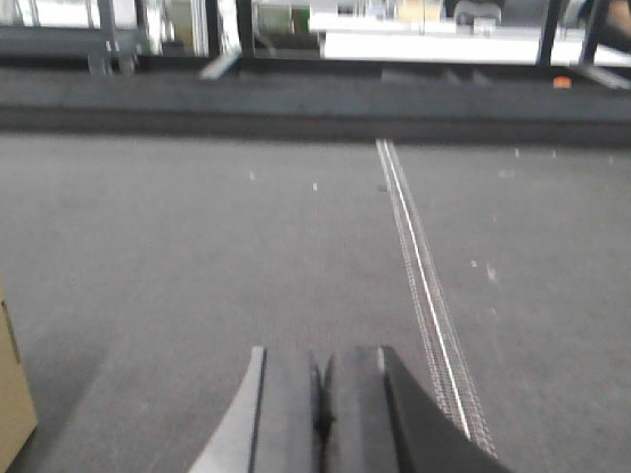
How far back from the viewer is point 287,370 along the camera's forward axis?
0.331 ft

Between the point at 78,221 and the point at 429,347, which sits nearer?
the point at 429,347

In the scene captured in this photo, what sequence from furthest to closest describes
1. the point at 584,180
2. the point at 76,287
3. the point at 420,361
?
the point at 584,180 → the point at 76,287 → the point at 420,361

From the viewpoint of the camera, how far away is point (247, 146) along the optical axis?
2.926ft

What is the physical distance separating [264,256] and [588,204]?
0.421m

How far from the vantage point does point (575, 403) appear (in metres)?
0.388

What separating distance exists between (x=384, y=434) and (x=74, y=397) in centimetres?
35.2

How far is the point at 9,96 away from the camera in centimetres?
97.8

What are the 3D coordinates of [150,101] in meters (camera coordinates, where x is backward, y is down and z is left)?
(-0.942, -0.226, 0.275)

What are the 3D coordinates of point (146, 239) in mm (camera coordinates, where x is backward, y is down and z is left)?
(-593, 3, 178)

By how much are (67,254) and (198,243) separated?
0.417 ft

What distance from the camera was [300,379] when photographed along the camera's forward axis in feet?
0.322

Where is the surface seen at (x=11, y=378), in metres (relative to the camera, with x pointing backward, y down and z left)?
(-0.334, 0.083, 0.178)

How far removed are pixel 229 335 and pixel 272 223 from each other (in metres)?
0.211

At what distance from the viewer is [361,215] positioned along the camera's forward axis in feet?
2.162

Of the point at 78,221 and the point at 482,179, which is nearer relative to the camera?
the point at 78,221

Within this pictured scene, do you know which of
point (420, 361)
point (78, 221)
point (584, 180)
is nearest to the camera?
point (420, 361)

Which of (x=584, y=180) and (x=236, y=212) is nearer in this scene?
(x=236, y=212)

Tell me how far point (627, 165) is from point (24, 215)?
815 mm

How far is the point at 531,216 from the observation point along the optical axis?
0.671 meters

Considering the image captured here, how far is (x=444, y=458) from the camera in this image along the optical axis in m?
0.078

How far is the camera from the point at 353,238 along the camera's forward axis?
0.604 m

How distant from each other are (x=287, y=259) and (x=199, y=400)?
201mm
